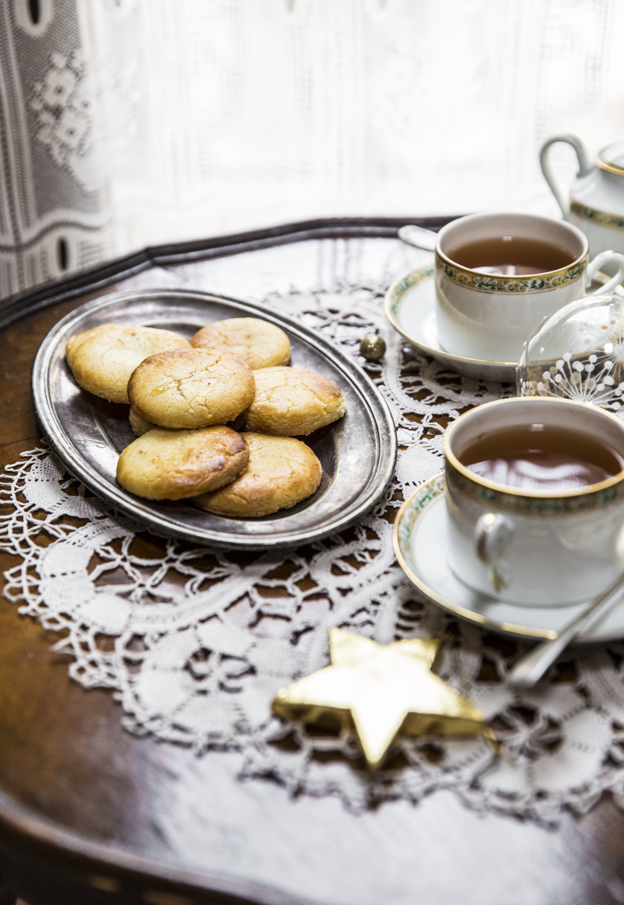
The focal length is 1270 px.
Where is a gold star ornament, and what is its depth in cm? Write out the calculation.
Location: (381, 693)
Opposite edges: (278, 692), (483, 715)
Size in the image = sqrt((483 - 278)**2 + (715 - 692)**2) = 206 px
Physical size ~ 9.5 cm
Distance from the camera = focal length * physical size / size in the image = 1270 * 9.5 / 206 = 58.6 cm
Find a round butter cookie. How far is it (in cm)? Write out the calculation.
Location: (181, 462)
Opposite edges: (117, 473), (248, 451)
Size in the image = sqrt((248 - 117)**2 + (473 - 451)**2) = 133 px
Physical size ~ 7.2 cm
Distance from the camera = focal length * physical size / size in the image = 1270 * 7.2 / 133 = 68.8 cm
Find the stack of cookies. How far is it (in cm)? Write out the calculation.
Location: (209, 410)
Opposite edges: (65, 350), (320, 467)
Size in the image = sqrt((320 - 65)**2 + (467 - 350)**2) = 281 px
Physical size ~ 16.0 cm
Distance from the camera = focal length * physical size / size in the image = 1270 * 16.0 / 281 = 72.3 cm
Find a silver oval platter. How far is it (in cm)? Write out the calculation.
Location: (110, 425)
Opposite edges: (31, 376), (390, 474)
Size in the image = sqrt((390 - 31)**2 + (474 - 376)**2) = 372 px
Physical size ~ 21.7 cm
Distance from the camera = focal length * physical size / size in the image = 1270 * 21.7 / 372 = 74.1 cm
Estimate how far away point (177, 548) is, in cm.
68.0
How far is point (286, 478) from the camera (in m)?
0.69
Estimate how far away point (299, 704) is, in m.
0.59
